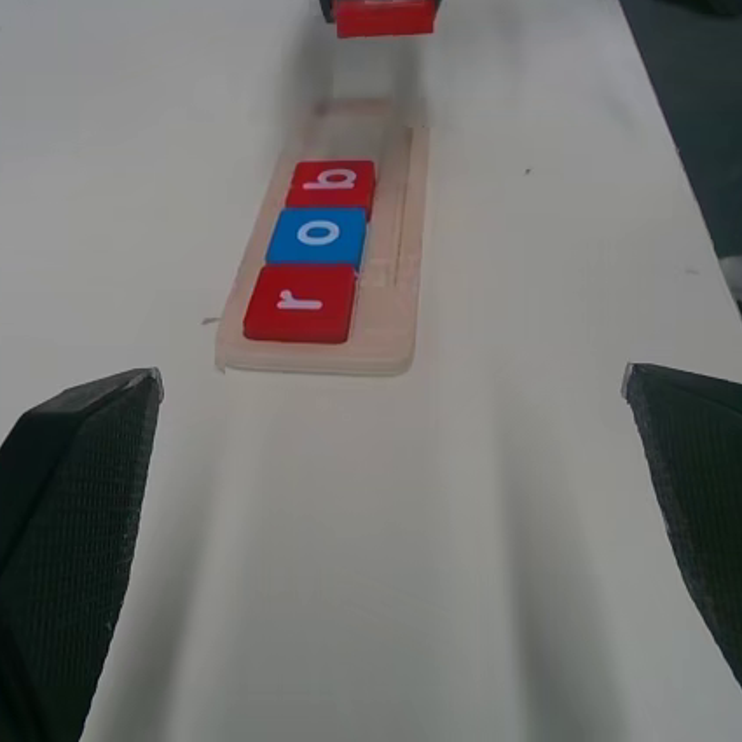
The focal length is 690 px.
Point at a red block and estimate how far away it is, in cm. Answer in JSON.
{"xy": [299, 304], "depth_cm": 20.9}
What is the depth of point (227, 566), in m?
0.16
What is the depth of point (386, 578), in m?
0.15
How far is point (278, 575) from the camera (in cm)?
15.6
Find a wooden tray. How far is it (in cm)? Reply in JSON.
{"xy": [362, 130], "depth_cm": 29.6}
